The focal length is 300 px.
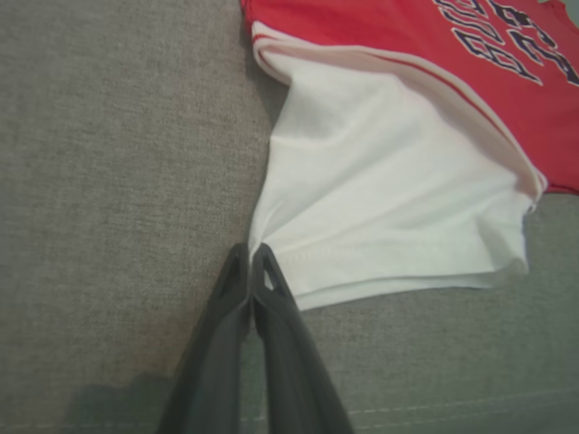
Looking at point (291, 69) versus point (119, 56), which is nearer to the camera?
point (119, 56)

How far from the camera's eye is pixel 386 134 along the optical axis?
135 millimetres

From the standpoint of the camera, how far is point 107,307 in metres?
0.081

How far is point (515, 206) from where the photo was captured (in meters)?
0.156

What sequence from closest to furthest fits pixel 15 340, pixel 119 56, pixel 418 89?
pixel 15 340 → pixel 119 56 → pixel 418 89

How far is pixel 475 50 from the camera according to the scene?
19.7cm

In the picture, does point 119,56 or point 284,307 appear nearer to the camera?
point 284,307

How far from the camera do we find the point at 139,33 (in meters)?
0.110

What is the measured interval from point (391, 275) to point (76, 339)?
11.1 centimetres

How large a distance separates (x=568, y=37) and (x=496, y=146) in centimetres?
28.1

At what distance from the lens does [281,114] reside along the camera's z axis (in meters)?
0.122

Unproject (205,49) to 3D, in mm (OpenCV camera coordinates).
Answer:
(-34, -68, 119)

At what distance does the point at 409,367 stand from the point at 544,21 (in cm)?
37.6

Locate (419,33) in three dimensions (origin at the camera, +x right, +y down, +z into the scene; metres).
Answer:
(0.073, -0.103, 0.176)

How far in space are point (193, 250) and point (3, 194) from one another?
0.058m

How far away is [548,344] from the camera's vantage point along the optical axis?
0.149 metres

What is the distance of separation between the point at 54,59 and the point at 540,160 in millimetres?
237

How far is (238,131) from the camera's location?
11.2 cm

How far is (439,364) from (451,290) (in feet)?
0.103

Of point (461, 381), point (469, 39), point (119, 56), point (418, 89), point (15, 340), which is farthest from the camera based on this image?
point (469, 39)

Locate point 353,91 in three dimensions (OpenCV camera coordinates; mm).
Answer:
(27, -54, 133)

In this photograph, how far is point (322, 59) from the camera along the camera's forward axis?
5.23 inches
